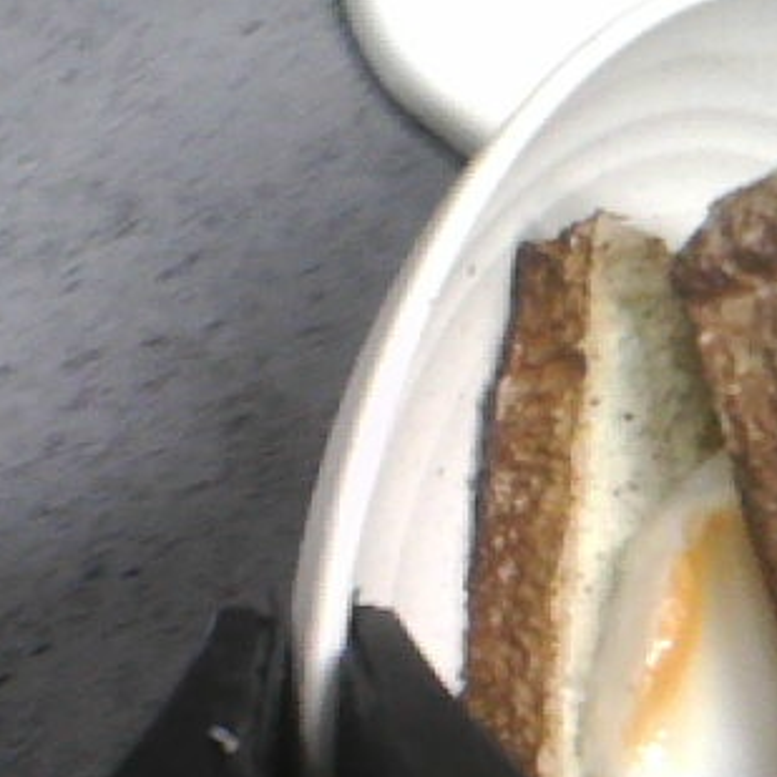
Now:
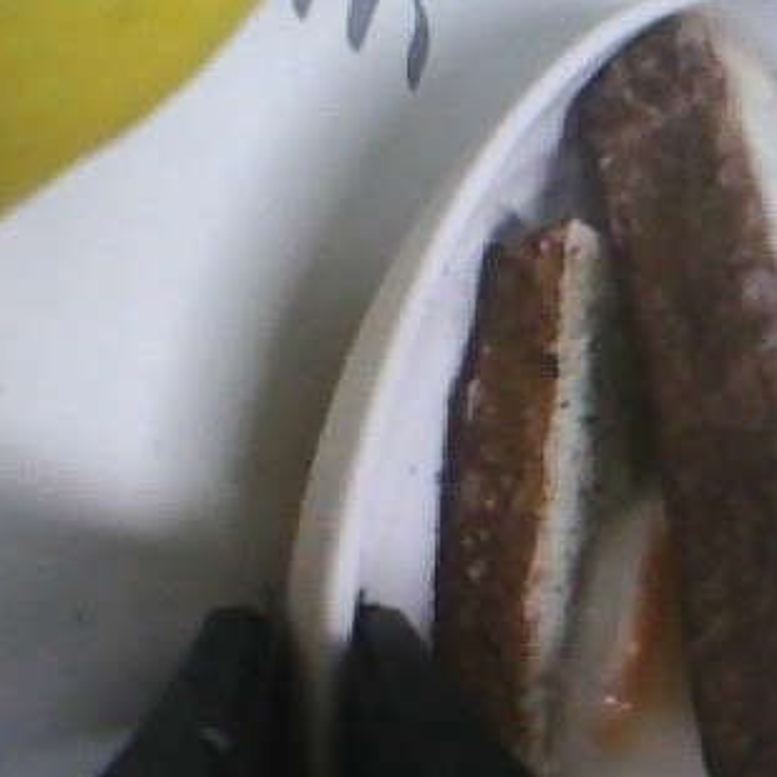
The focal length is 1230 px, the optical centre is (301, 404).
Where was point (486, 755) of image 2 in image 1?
on the gripper
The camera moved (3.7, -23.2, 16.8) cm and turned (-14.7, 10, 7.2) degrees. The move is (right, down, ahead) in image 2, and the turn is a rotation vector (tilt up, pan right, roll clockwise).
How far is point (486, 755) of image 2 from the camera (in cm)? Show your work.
Same point in image 1: it moves with the camera, so can't triangulate
Estimated depth ≈ 8.8 cm
